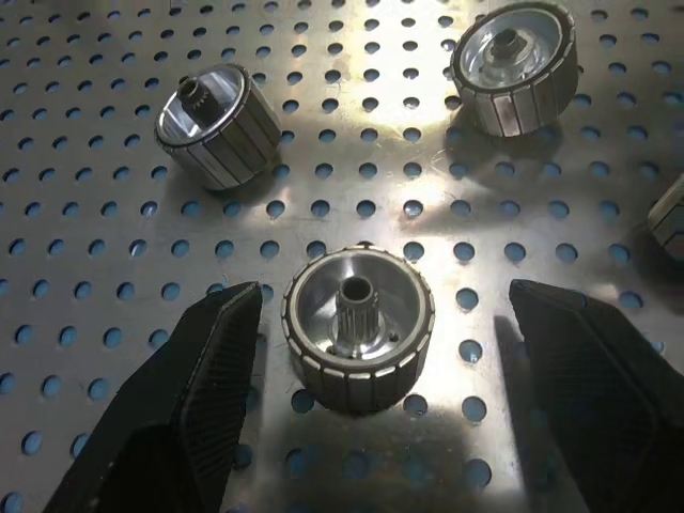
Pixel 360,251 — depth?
4.1 in

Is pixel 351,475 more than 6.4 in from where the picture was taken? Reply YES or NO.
NO

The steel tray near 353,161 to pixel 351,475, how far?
3.7 in

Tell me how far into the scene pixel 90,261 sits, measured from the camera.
5.3 in

